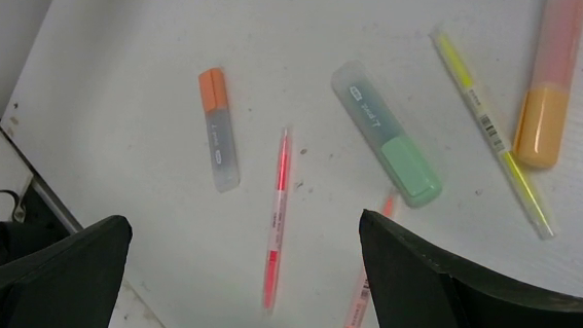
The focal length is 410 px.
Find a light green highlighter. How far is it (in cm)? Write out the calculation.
Pixel: (387, 134)
Edges: (339, 70), (430, 201)
Span in the image = sqrt((430 - 339)^2 + (201 - 70)^2) = 160 px
Physical span ≈ 11.8 cm
Depth = focal length * physical span / span in the image = 410 * 11.8 / 160 = 30.2 cm
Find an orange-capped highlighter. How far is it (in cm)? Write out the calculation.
Pixel: (218, 129)
Edges: (210, 69), (228, 190)
Span in the image = sqrt((228 - 210)^2 + (190 - 69)^2) = 122 px
Physical span ≈ 11.7 cm
Depth = focal length * physical span / span in the image = 410 * 11.7 / 122 = 39.3 cm
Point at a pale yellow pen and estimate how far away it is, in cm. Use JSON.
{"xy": [493, 132], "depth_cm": 24.6}
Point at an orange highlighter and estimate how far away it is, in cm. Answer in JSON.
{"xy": [547, 75], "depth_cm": 22.5}
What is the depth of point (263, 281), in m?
0.327
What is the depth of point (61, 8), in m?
0.608
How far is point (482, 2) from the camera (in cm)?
26.8
